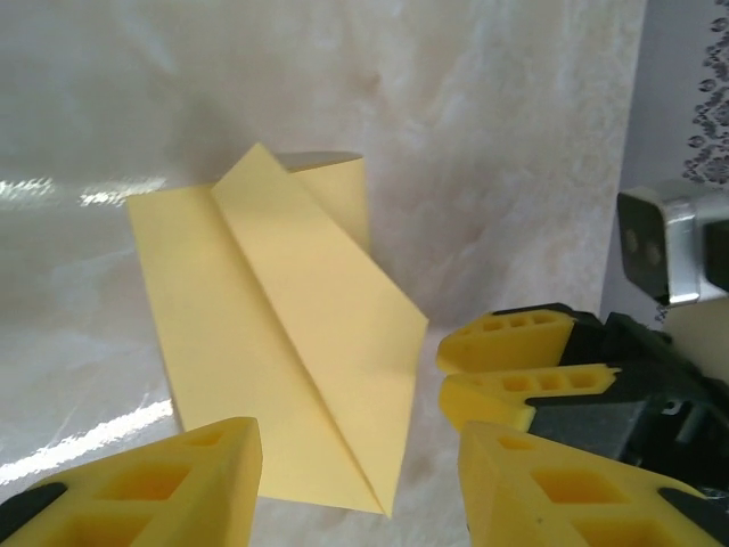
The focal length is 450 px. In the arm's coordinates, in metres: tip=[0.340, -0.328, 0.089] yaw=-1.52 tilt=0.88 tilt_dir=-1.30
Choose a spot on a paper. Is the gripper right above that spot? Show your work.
Paper: at (302, 341)
Going straight down, the gripper lands at: (184, 345)
Offset right in the image ≈ 0.037 m
Offset up in the image ≈ -0.007 m
Image right, in the arm's axes = (cos(yaw), sin(yaw)) = (cos(-1.52), sin(-1.52)) = (0.051, -0.999)
Image up, in the arm's axes = (-sin(yaw), cos(yaw)) = (0.999, 0.051)
Move = offset right × image right + offset up × image up = 0.037 × (0.051, -0.999) + (-0.007) × (0.999, 0.051) = (-0.005, -0.037) m
Target = tip + move = (0.340, -0.328) + (-0.005, -0.037) = (0.335, -0.365) m
Distance to move = √((-0.005)² + (-0.037)²) = 0.037 m
Lined up (within 0.02 m)? 0.037 ≥ 0.02, so no
